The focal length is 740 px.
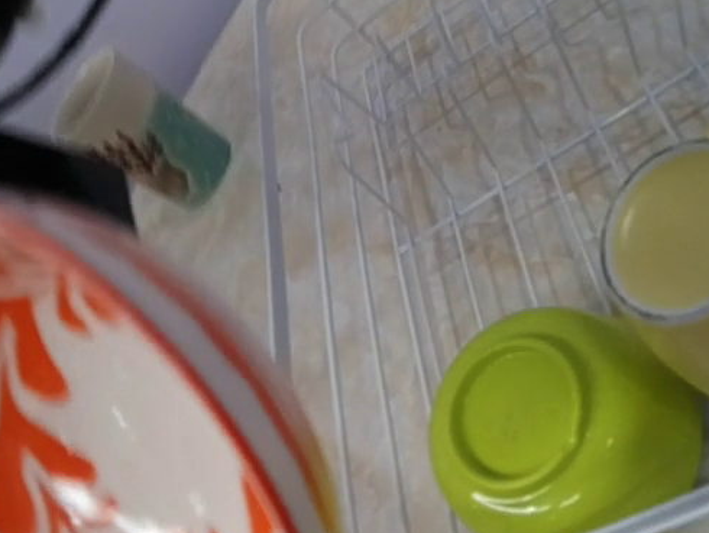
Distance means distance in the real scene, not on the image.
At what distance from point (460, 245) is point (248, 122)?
31.0 centimetres

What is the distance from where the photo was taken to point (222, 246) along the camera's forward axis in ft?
1.979

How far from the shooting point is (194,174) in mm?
634

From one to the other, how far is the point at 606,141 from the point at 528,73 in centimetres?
8.6

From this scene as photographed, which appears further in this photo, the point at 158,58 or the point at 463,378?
the point at 158,58

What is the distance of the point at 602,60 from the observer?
40.7 centimetres

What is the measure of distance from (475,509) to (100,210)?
0.175 metres

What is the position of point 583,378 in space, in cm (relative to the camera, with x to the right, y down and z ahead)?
(8.2, 4.0, 25.6)

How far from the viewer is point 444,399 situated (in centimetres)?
29.6

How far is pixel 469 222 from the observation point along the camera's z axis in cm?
42.7

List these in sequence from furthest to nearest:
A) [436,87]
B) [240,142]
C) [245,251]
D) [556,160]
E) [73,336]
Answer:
[240,142], [245,251], [436,87], [556,160], [73,336]

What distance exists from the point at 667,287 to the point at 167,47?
73.1cm

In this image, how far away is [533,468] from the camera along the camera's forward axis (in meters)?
0.256

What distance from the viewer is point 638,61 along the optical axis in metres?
0.389

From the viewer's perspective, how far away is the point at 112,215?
0.182 metres

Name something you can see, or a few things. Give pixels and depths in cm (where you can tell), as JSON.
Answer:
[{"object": "pale yellow cup", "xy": [699, 265], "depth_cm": 18.9}, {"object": "bowl", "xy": [34, 454]}]

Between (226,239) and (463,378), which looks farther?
(226,239)

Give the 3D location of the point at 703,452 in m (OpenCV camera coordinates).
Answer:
(0.143, 0.076, 0.282)
